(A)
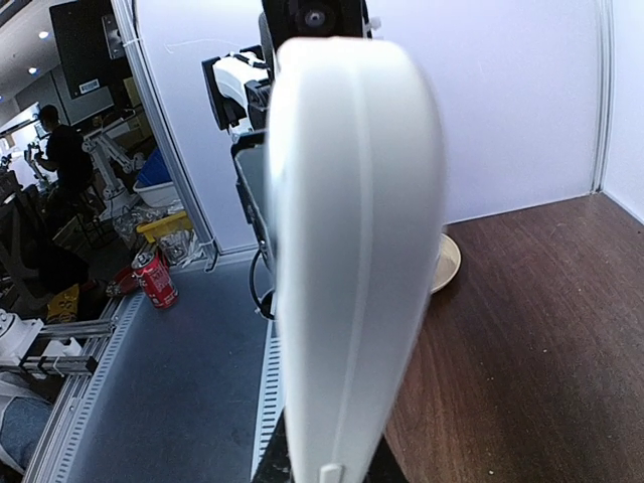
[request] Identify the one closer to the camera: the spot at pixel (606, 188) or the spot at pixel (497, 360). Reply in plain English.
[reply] The spot at pixel (497, 360) is the nearer one.
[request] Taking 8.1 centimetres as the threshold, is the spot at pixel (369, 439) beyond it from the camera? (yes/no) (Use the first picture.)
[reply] No
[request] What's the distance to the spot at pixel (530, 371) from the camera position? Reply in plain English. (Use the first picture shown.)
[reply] I'd say 38.2 centimetres.
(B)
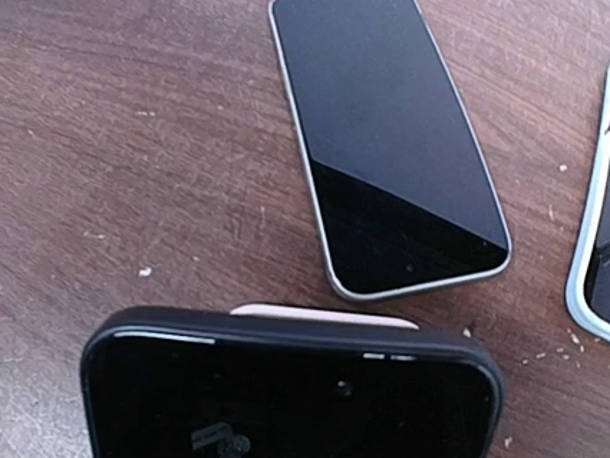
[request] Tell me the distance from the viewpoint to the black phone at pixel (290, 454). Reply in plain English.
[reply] It's about 7.5 centimetres away.
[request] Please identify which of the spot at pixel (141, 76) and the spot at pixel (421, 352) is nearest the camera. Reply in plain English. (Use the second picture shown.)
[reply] The spot at pixel (421, 352) is nearer.
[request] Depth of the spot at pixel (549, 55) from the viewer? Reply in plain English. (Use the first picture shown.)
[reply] 56.0 centimetres from the camera.
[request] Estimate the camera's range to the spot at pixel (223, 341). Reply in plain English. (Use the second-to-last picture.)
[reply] 56.1 centimetres or so.
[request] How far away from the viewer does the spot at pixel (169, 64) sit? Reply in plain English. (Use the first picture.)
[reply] Maybe 56.2 centimetres.
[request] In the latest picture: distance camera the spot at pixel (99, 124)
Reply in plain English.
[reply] It's 19.3 centimetres away.
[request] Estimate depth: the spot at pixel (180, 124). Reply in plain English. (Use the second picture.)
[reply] Estimated at 19.4 centimetres.
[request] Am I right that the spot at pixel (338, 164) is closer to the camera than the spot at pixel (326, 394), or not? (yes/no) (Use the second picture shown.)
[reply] No
